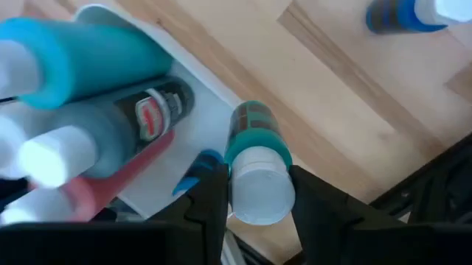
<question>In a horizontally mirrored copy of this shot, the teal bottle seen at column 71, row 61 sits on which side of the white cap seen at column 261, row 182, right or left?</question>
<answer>right</answer>
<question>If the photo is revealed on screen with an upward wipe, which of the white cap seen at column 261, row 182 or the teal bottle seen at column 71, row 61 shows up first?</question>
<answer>the white cap</answer>
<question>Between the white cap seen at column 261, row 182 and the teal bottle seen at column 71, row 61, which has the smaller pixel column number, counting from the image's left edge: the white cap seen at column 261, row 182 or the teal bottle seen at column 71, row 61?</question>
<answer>the teal bottle</answer>
